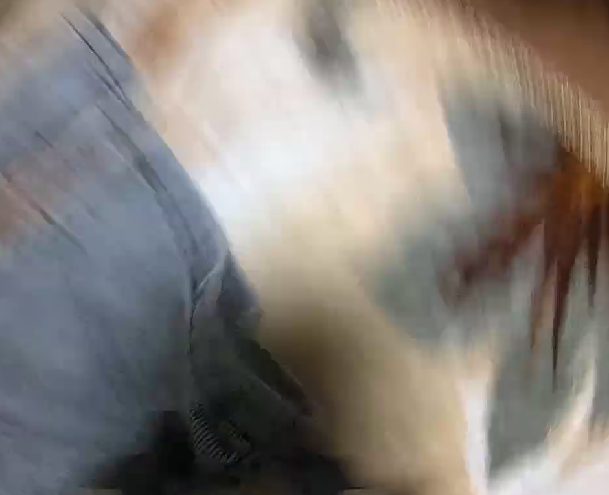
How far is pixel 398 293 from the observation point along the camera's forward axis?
120 mm

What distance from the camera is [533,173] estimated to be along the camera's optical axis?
12.5 centimetres

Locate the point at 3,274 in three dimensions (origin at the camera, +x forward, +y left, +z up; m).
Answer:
(0.158, 0.149, -0.008)

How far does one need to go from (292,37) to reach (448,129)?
0.09 metres

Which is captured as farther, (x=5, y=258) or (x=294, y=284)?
(x=5, y=258)

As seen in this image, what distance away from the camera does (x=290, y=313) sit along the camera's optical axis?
4.88 inches

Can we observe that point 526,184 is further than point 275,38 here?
No

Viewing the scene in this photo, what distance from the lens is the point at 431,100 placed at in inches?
5.69

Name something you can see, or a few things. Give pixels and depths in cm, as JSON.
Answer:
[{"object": "pants", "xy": [11, 328], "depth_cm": 14.5}, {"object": "cream cloth", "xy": [348, 184], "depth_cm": 13.8}]

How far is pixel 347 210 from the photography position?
5.28 inches

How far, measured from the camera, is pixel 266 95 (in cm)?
16.4

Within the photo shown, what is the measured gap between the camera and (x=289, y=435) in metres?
0.11

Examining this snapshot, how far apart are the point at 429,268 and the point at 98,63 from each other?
22.8cm

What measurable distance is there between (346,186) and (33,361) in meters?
0.15

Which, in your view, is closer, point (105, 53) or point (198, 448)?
point (198, 448)

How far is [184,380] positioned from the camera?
122mm

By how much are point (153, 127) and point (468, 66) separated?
0.473 ft

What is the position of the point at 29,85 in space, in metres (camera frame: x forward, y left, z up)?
(0.225, 0.190, 0.131)
